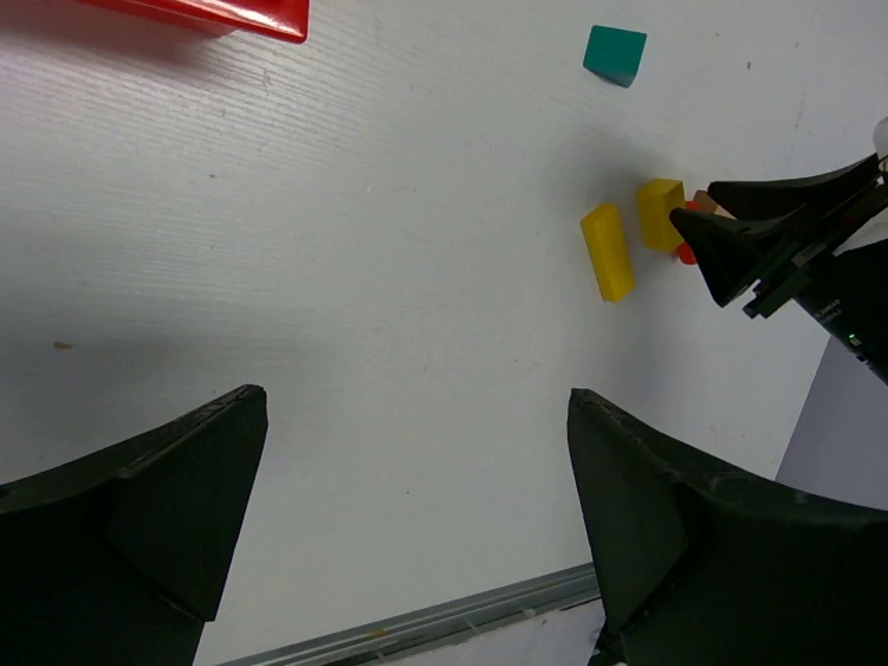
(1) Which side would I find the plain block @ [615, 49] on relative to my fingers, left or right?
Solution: Right, judging by the image.
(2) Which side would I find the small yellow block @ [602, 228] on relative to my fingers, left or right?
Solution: Right, judging by the image.
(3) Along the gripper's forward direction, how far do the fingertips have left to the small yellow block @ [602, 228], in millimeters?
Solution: Close to 231mm.
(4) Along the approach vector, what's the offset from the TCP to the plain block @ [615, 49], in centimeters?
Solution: 28.5cm in the pointing direction.
